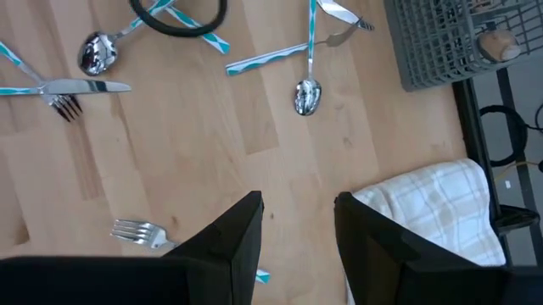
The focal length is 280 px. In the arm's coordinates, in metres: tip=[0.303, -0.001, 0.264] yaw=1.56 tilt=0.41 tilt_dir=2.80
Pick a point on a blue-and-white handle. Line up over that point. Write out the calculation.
Blue-and-white handle: pixel (253, 63)
Where the gripper would land: (253, 173)
Gap right in the image ≈ -0.002 m
Gap up in the image ≈ 0.149 m
Image right, in the arm's axes = (cos(yaw), sin(yaw)) = (cos(1.56), sin(1.56)) = (0.011, 1.000)
Image up, in the arm's axes = (-sin(yaw), cos(yaw)) = (-1.000, 0.011)
Move = gap right · image right + gap up · image up = -0.002 · (0.011, 1.000) + 0.149 · (-1.000, 0.011) = (-0.149, 0.000) m
New position = tip + move = (0.303, -0.001) + (-0.149, 0.000) = (0.154, -0.001) m
Length of the move = √((-0.149)² + 0.000²) = 0.149 m
Already lined up (within 0.02 m)? 0.149 ≥ 0.02, so no
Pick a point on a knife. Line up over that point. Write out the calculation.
Knife: pixel (59, 85)
Where the gripper would land: (253, 173)
Gap right in the image ≈ -0.240 m
Gap up in the image ≈ 0.109 m
Image right, in the arm's axes = (cos(yaw), sin(yaw)) = (cos(1.56), sin(1.56)) = (0.011, 1.000)
Image up, in the arm's axes = (-sin(yaw), cos(yaw)) = (-1.000, 0.011)
Move = gap right · image right + gap up · image up = -0.240 · (0.011, 1.000) + 0.109 · (-1.000, 0.011) = (-0.112, -0.239) m
New position = tip + move = (0.303, -0.001) + (-0.112, -0.239) = (0.191, -0.240) m
Length of the move = √((-0.112)² + (-0.239)²) = 0.264 m
Already lined up (within 0.02 m)? 0.264 ≥ 0.02, so no
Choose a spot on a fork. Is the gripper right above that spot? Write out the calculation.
Fork: pixel (63, 102)
Where the gripper would land: (253, 173)
Gap right in the image ≈ -0.235 m
Gap up in the image ≈ 0.089 m
Image right, in the arm's axes = (cos(yaw), sin(yaw)) = (cos(1.56), sin(1.56)) = (0.011, 1.000)
Image up, in the arm's axes = (-sin(yaw), cos(yaw)) = (-1.000, 0.011)
Move = gap right · image right + gap up · image up = -0.235 · (0.011, 1.000) + 0.089 · (-1.000, 0.011) = (-0.092, -0.234) m
New position = tip + move = (0.303, -0.001) + (-0.092, -0.234) = (0.211, -0.235) m
Length of the move = √((-0.092)² + (-0.234)²) = 0.251 m
Lined up (within 0.02 m)? 0.251 ≥ 0.02, so no
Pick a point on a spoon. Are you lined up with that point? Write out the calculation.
Spoon: pixel (308, 87)
Where the gripper would land: (253, 173)
Gap right in the image ≈ 0.075 m
Gap up in the image ≈ 0.118 m
Image right, in the arm's axes = (cos(yaw), sin(yaw)) = (cos(1.56), sin(1.56)) = (0.011, 1.000)
Image up, in the arm's axes = (-sin(yaw), cos(yaw)) = (-1.000, 0.011)
Move = gap right · image right + gap up · image up = 0.075 · (0.011, 1.000) + 0.118 · (-1.000, 0.011) = (-0.117, 0.076) m
New position = tip + move = (0.303, -0.001) + (-0.117, 0.076) = (0.186, 0.075) m
Length of the move = √((-0.117)² + 0.076²) = 0.140 m
Lined up (within 0.02 m)? 0.140 ≥ 0.02, so no
